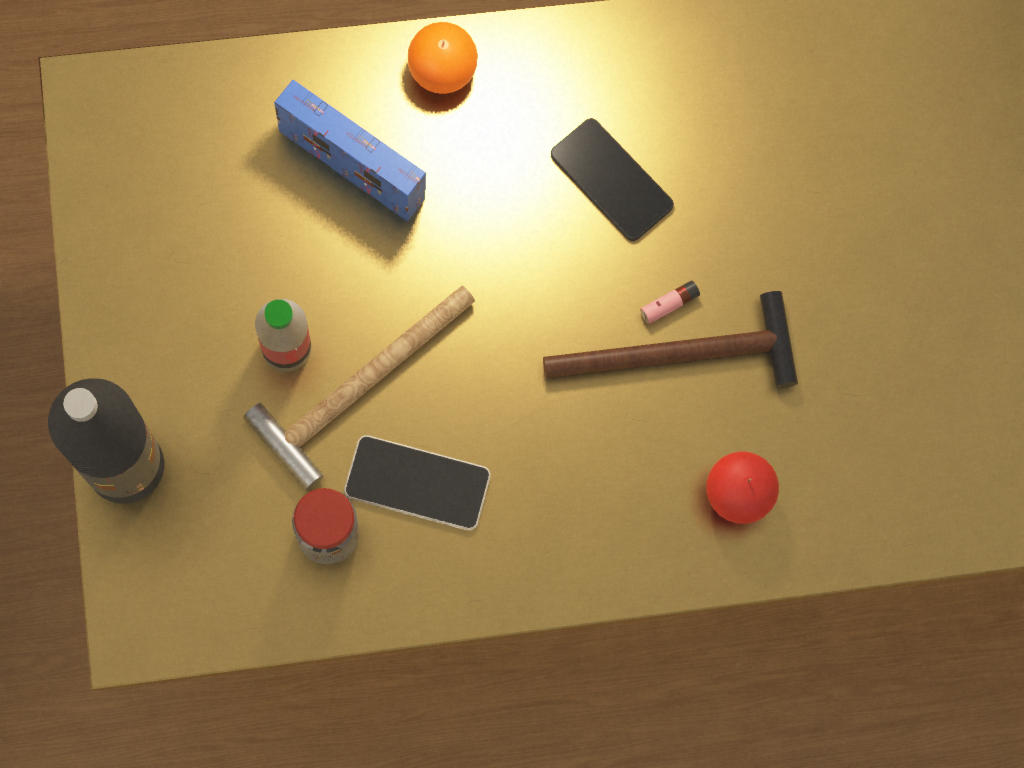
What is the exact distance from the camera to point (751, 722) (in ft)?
8.94

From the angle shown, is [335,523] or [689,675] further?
[689,675]

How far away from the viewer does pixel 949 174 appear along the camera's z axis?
7.441 ft

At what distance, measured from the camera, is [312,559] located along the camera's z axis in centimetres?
210.0

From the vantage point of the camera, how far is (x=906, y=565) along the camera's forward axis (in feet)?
7.06

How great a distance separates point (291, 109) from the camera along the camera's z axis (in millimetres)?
2143

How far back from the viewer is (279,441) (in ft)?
6.95

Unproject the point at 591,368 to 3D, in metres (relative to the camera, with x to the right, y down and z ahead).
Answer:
(0.091, -0.018, 2.165)

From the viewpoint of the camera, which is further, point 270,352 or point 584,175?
point 584,175

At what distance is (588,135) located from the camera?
2245 mm

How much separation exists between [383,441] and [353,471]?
0.158 ft

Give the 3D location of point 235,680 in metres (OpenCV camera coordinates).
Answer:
(-0.395, 0.423, 2.697)

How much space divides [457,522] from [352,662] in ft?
2.15

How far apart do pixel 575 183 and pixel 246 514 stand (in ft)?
1.79

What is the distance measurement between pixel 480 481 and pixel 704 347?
11.84 inches

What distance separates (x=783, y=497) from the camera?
7.097 ft

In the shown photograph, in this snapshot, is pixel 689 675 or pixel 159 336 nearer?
pixel 159 336
